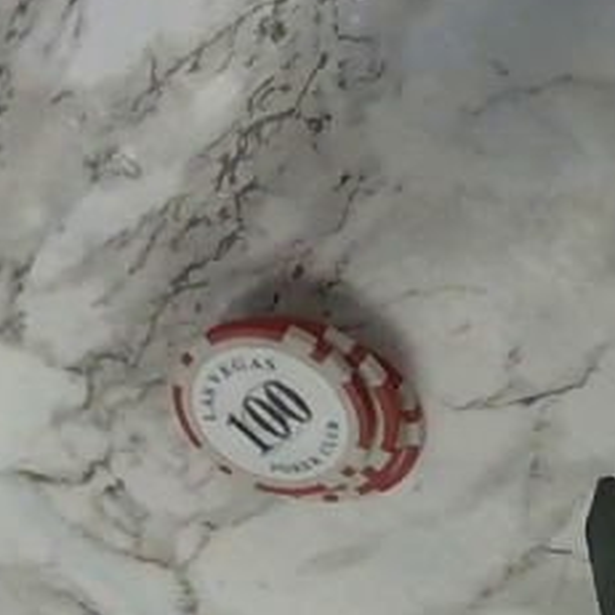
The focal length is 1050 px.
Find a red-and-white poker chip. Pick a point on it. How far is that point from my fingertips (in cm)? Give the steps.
Where the fingertips would meet: pixel (281, 511), depth ≈ 14.9 cm
Red-and-white poker chip: pixel (291, 406), depth ≈ 20.0 cm
Forward = object depth - fingertip depth = 20.0 - 14.9 = 5.1 cm
Right of the fingertips ≈ 0.0 cm
Down from the fingertips ≈ -1.3 cm
Distance = sqrt(forward^2 + right^2 + down^2) = sqrt(5.1^2 + 0.0^2 + (-1.3)^2) = 5.3 cm
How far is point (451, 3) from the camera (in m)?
0.160
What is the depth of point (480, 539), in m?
0.222
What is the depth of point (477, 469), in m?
0.211
